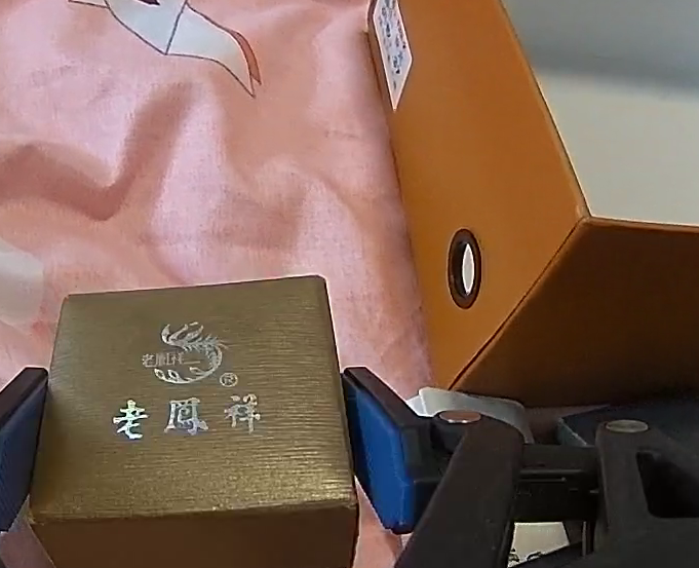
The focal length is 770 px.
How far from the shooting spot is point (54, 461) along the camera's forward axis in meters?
0.12

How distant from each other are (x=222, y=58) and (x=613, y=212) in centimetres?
19.9

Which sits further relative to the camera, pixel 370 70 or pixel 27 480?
pixel 370 70

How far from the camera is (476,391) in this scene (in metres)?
0.27

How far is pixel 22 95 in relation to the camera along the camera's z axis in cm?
29.0

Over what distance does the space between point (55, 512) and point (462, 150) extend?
19.0 centimetres

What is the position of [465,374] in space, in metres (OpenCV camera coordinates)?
(0.040, 0.031, 0.258)

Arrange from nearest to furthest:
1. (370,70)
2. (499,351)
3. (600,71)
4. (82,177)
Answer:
(499,351), (82,177), (370,70), (600,71)

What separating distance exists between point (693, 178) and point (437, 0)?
195mm

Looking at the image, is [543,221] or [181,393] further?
[543,221]

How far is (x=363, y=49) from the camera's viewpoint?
37.3cm

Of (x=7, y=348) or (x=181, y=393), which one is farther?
(x=7, y=348)

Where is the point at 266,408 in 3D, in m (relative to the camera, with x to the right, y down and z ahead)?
(-0.014, 0.021, 0.128)

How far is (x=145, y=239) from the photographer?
0.913ft

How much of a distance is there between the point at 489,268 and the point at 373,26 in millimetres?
173

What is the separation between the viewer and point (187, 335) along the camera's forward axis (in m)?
0.14

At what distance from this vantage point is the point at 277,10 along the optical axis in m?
0.36

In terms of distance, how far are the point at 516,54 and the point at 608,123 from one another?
0.20 metres

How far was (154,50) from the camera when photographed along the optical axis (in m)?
0.31

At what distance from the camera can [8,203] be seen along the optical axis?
25.3 cm

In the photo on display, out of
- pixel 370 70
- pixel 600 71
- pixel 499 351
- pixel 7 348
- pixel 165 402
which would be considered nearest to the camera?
pixel 165 402

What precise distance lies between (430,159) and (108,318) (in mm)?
176

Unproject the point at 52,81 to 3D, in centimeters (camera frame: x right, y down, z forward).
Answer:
(-12.2, -8.3, 29.2)
